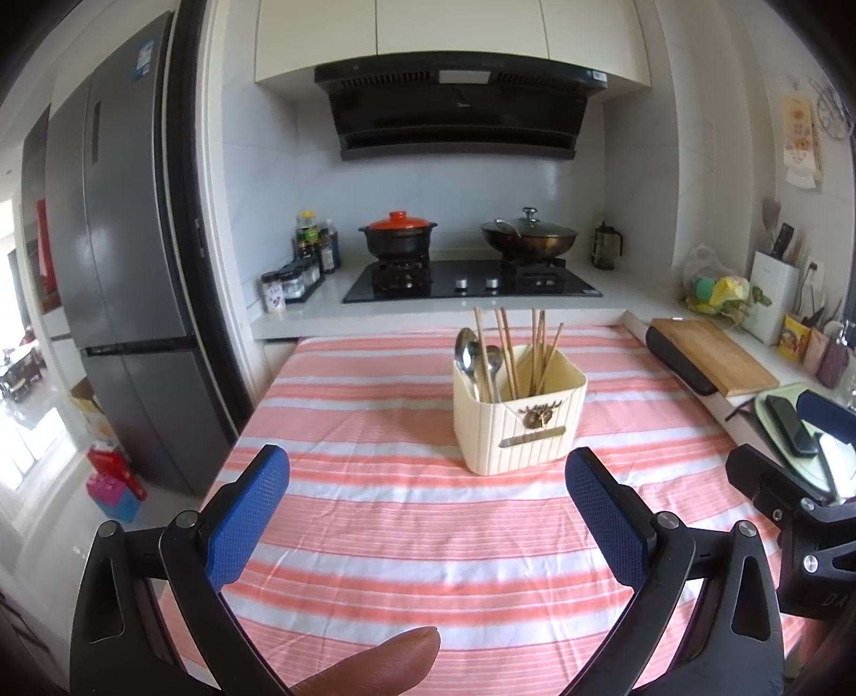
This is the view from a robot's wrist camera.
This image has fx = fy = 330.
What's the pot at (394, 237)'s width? Just about 7.8 in.
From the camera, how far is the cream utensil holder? The camera is 15.5 in from the cream utensil holder.
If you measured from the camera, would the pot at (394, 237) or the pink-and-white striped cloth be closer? I'd say the pink-and-white striped cloth.
